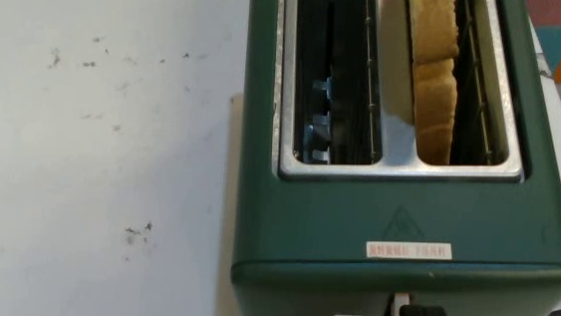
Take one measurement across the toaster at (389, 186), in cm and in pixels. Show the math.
Actual size ≈ 12.1 cm
Edge pixels: (239, 186), (560, 186)
Size in the image = 560 − 239 = 321 px
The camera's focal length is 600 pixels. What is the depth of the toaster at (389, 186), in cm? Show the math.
Distance = focal length × actual size ÷ size in the image = 600 × 12.1 ÷ 321 = 22.6 cm
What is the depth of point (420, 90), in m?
0.223
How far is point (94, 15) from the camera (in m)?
0.472
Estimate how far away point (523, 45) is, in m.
0.256
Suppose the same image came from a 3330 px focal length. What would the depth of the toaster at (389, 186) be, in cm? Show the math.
Distance = focal length × actual size ÷ size in the image = 3330 × 12.1 ÷ 321 = 125.5 cm
